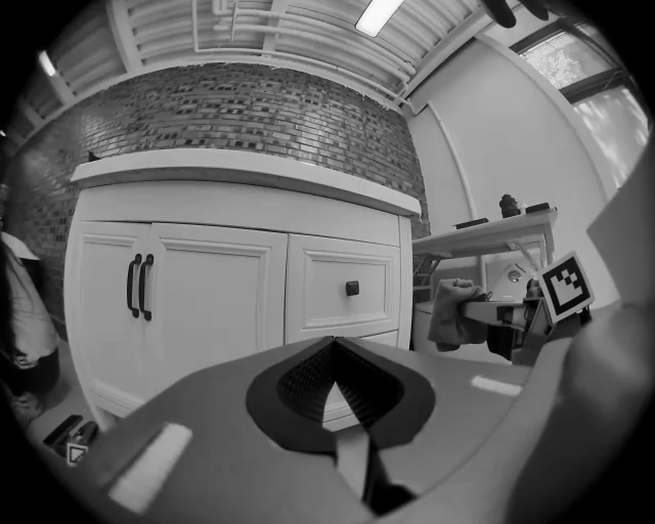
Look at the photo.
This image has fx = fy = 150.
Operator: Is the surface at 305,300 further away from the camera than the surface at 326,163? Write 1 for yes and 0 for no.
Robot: 0
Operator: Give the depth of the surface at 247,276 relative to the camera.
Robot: 0.273 m
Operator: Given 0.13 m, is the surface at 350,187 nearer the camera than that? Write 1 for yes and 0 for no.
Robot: 0
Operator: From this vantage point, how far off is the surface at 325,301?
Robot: 0.326 m
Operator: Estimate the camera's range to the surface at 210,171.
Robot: 0.233 m
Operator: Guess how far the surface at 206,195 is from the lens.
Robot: 0.254 m
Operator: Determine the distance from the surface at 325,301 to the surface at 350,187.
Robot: 0.258 m
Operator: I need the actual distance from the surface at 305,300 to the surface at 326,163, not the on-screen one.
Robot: 0.947 m
